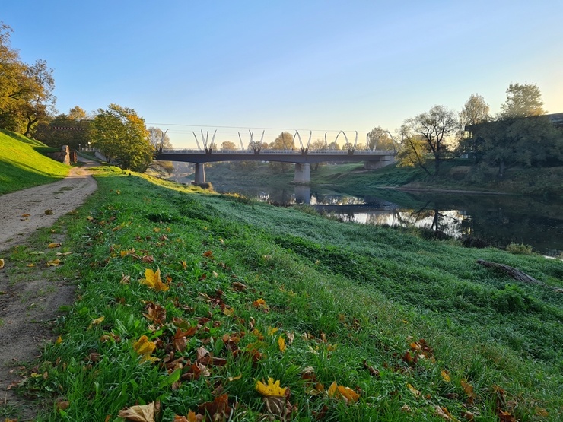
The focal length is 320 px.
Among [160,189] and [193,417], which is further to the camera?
[160,189]

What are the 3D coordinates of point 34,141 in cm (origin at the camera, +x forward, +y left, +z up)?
(5362, 4100, 1162)

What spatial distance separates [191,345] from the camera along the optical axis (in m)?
3.23

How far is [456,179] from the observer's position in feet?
217

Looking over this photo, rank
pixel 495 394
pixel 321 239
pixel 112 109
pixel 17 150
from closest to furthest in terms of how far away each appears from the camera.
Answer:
pixel 495 394 < pixel 321 239 < pixel 17 150 < pixel 112 109

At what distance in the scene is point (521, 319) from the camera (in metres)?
8.78

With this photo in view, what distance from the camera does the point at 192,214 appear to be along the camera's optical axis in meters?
13.1

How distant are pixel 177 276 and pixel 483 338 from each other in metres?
6.68

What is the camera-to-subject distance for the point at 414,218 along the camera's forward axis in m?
36.6

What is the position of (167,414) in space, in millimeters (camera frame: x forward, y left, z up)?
(2412, 850, -1517)

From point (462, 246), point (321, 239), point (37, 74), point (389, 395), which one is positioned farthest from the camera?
point (37, 74)

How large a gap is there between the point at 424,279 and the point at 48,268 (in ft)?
35.0

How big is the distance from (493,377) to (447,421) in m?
2.02

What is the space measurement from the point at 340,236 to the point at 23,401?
1806 cm

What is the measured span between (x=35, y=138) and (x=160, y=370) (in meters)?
89.2

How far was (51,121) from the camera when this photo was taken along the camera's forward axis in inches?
2906

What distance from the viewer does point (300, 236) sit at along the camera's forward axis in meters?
17.4

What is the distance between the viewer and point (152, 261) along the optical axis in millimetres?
5559

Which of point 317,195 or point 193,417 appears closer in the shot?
point 193,417

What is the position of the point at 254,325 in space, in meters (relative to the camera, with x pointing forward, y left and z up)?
(4.12, 0.34, -1.47)

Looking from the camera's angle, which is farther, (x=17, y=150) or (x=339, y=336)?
(x=17, y=150)

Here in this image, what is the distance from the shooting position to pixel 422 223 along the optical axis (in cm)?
3350

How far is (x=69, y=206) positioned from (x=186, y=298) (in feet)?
35.7
